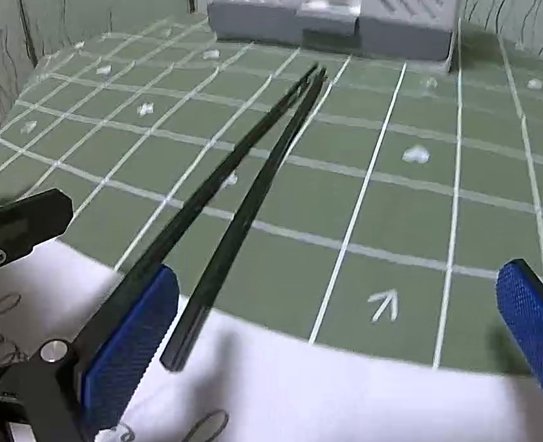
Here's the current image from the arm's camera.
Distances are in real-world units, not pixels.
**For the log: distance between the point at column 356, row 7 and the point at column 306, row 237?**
22.1 centimeters.

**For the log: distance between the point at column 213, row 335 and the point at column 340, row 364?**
5.0 centimeters.

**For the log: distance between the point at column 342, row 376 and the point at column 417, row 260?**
6.4 centimeters.

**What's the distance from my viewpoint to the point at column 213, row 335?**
15.3 centimeters.

